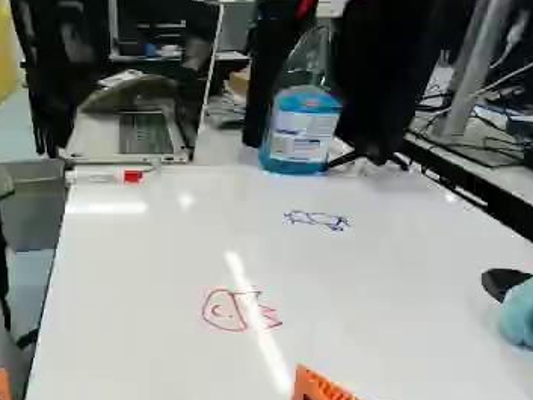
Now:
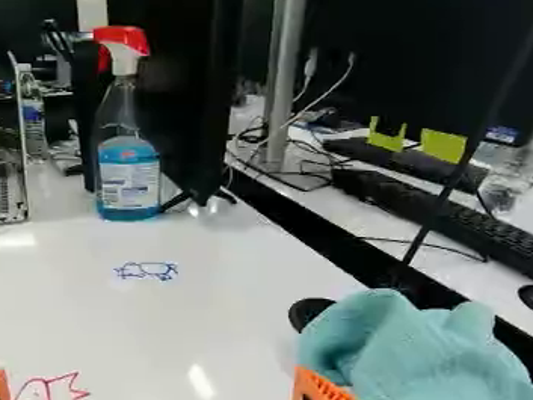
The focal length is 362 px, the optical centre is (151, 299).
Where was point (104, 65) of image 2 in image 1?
[306, 7]
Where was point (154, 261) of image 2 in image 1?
[323, 213]
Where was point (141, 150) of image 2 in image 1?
[324, 100]
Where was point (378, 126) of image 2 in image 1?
out of view
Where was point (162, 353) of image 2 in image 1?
[344, 291]
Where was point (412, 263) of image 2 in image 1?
out of view
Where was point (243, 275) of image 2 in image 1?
[424, 237]
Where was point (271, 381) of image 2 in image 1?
[467, 334]
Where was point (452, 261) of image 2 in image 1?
out of view
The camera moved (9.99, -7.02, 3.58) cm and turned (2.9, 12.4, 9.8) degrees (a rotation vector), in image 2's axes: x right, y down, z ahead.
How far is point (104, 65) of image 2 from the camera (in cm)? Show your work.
In image 1: (306, 7)
Lens distortion: small
With the camera's turn undone = (306, 7) rotated by (-2.9, -12.4, -9.8) degrees = (172, 36)
Parallax in x = 172 - 104 = 68 px
Pixels from centre = 172 - 151 = 21 px
Depth = (focal length * move right - pixels from centre * move ahead) / parallax = (362 * 9.99 - 21 * 3.58) / 68 = (3616.38 - 75.18) / 68 = 3541.2 / 68 = 52.1 cm
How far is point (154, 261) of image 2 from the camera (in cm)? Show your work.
In image 1: (323, 213)
Lens distortion: small
With the camera's turn undone = (323, 213) rotated by (-2.9, -12.4, -9.8) degrees = (220, 218)
Parallax in x = 220 - 154 = 66 px
Pixels from centre = 220 - 151 = 69 px
Depth = (focal length * move right - pixels from centre * move ahead) / parallax = (362 * 9.99 - 69 * 3.58) / 66 = (3616.38 - 247.02) / 66 = 3369.36 / 66 = 51.1 cm
